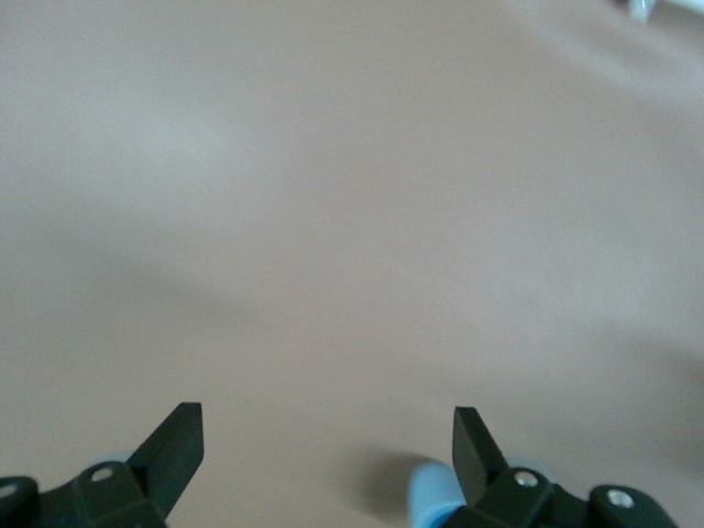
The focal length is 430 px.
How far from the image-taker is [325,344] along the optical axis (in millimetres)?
467

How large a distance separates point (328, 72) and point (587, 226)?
12.93 inches

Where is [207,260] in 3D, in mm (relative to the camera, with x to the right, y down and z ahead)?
(-161, -9, 463)

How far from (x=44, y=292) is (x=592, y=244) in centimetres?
60.3

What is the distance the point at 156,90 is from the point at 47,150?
135 millimetres

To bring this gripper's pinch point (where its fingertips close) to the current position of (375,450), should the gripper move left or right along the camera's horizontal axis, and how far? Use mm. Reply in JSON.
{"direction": "right", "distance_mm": 33}

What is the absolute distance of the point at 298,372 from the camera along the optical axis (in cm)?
46.8

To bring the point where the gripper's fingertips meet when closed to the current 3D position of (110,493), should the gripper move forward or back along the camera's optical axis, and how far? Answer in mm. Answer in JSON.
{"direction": "back", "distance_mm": 68}

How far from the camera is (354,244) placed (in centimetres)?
46.4

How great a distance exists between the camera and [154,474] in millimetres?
116

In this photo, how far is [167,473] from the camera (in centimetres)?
12.2

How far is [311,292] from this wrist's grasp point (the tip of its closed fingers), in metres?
0.306

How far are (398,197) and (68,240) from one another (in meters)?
0.363

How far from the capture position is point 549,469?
1.544ft

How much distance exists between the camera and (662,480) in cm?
47.3

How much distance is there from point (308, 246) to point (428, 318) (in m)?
0.152

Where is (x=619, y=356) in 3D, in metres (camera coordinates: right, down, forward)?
(0.293, 0.098, 0.468)

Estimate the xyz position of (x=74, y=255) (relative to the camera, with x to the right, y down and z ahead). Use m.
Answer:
(-0.308, -0.014, 0.462)

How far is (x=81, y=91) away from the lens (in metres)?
0.457

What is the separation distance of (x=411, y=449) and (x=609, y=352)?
244 mm

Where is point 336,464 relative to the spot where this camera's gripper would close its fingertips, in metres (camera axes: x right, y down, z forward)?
(-0.011, 0.155, 0.307)

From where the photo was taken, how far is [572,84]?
1.508ft
